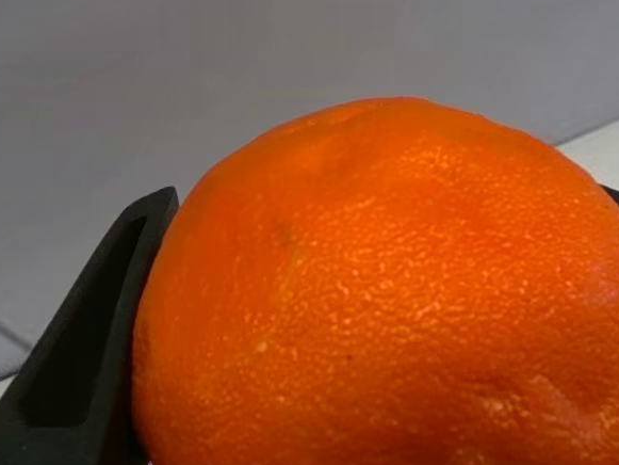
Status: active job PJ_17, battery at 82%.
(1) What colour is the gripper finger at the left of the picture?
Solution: The gripper finger is black.
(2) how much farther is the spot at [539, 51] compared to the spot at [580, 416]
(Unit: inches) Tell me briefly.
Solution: Looks like 8.7 inches.
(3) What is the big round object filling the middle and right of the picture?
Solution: An orange citrus fruit
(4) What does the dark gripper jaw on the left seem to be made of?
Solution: Black plastic or rubber
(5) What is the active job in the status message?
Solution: PJ_17
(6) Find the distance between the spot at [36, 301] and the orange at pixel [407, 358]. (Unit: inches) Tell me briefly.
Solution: My estimate is 10.2 inches.
